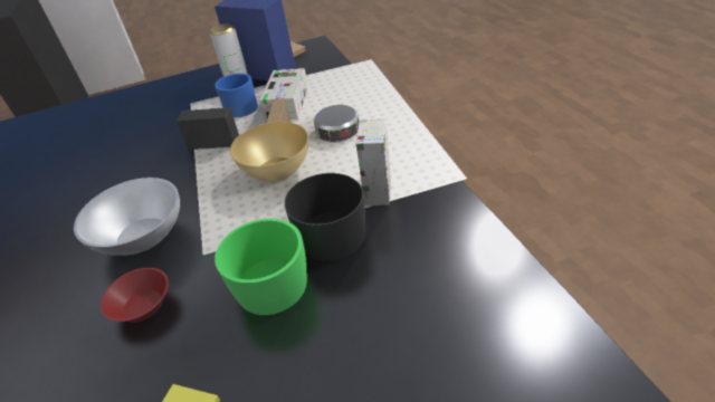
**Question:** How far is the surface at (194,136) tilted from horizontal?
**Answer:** About 90 deg.

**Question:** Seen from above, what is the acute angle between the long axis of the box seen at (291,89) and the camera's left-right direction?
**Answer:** About 85 deg.

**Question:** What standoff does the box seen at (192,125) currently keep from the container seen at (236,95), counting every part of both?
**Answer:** About 2.7 inches.

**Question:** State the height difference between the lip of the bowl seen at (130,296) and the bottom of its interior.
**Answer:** About 1.0 inches.

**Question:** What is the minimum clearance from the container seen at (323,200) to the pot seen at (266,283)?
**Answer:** About 0.3 inches.

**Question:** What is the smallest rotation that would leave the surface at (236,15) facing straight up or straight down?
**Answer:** About 90 deg.

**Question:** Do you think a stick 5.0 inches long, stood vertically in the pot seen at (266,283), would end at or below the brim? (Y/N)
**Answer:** N.

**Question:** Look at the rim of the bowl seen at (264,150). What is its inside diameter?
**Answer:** About 5.1 inches.

